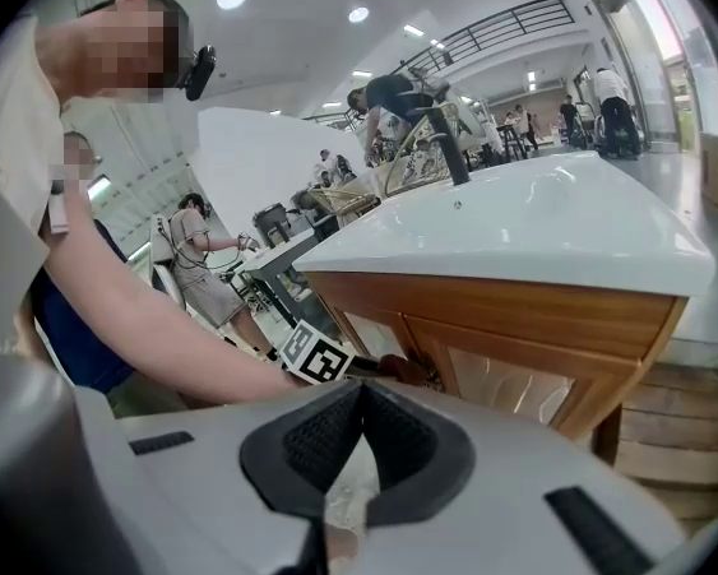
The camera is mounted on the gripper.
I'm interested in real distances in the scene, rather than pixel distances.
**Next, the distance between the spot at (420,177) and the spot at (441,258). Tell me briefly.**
The distance is about 0.700 metres.

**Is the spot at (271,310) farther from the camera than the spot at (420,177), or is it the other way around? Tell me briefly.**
The spot at (271,310) lies farther out.

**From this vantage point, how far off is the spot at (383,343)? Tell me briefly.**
Close to 0.412 metres.

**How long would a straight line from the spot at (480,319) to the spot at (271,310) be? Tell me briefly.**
Best guess: 2.798 metres.

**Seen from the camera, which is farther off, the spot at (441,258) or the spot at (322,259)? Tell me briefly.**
the spot at (322,259)

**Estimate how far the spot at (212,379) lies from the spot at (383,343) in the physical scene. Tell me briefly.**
Just about 0.322 metres.

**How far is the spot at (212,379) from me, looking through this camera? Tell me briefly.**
The spot at (212,379) sits about 0.196 metres away.

